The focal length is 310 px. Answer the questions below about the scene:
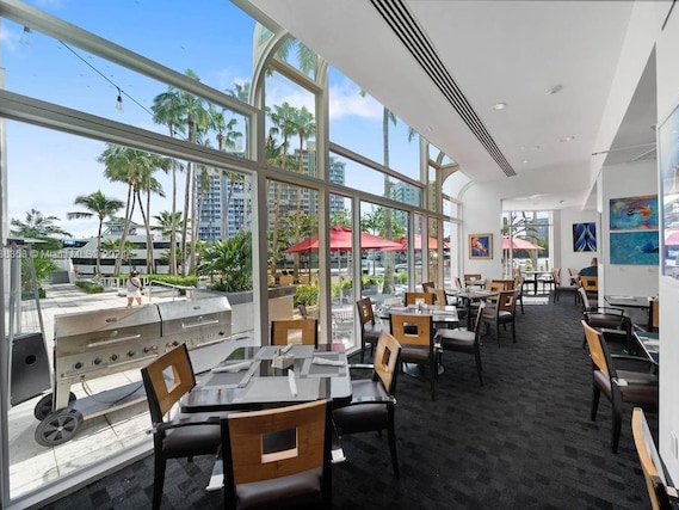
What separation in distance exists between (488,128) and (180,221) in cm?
438

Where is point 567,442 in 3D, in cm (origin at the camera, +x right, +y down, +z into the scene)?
(181, 148, 235)

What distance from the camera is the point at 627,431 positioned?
2463 mm

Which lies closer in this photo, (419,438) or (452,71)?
(419,438)

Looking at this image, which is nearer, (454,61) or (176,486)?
(176,486)

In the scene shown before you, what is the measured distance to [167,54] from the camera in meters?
2.68

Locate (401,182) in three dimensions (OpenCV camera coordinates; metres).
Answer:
(1.31, -1.52, 6.33)

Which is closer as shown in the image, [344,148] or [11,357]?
[11,357]

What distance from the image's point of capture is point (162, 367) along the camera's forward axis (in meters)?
1.99

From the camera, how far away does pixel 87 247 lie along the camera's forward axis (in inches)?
97.1

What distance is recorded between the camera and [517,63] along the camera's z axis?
2.82m

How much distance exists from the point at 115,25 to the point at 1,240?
5.70ft

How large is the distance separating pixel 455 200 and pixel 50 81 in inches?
349

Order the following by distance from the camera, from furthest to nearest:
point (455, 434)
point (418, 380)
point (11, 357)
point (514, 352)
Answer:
point (514, 352) > point (418, 380) > point (455, 434) > point (11, 357)

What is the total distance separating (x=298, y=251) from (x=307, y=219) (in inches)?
17.7

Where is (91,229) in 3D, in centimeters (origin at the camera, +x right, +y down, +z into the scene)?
(-191, -19, 247)

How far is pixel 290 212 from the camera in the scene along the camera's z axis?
3922 millimetres

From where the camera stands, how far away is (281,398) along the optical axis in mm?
1745

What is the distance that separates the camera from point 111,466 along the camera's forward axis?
2286 millimetres

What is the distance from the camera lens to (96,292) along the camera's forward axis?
2.51 metres

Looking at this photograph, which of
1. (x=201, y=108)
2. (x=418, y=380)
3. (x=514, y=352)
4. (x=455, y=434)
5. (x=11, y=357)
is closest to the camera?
(x=11, y=357)

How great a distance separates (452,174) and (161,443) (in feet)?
28.1

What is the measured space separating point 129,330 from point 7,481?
1.06 m
